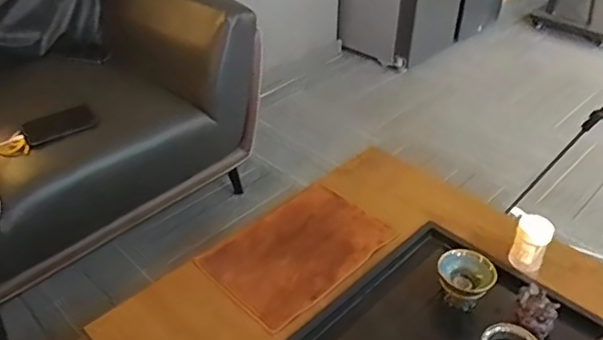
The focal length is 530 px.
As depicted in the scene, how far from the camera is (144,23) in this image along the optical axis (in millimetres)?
1585

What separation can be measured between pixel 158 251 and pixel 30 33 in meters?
0.709

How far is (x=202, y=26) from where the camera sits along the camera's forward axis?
1.566 meters

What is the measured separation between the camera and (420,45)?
239.5 centimetres

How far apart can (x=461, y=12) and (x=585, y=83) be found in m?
0.638

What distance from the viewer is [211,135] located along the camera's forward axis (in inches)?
57.45

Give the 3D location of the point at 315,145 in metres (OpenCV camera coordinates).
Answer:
(0.053, -0.092, 1.970)

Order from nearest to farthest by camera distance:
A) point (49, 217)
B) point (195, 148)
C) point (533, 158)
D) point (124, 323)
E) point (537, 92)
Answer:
point (124, 323) → point (49, 217) → point (195, 148) → point (533, 158) → point (537, 92)

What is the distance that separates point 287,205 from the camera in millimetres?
875

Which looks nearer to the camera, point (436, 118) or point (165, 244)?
point (165, 244)

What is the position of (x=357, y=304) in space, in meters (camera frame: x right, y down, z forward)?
(0.077, 0.186, 0.736)

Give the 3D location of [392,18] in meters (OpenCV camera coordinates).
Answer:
(0.395, -0.656, 2.290)

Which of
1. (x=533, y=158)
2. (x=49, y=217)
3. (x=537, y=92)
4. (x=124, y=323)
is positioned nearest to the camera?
(x=124, y=323)

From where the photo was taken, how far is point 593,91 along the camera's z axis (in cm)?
231.5

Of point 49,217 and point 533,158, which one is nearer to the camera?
point 49,217

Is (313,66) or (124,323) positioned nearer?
(124,323)

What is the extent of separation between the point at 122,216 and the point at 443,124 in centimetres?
130.1

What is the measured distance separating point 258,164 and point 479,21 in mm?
1519

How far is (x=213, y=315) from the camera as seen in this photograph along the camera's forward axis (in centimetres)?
69.2

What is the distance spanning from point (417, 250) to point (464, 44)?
1.977 m

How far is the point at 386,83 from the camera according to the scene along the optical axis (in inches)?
91.03

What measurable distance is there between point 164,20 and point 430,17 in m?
1.267

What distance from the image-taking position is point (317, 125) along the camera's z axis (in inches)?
80.25
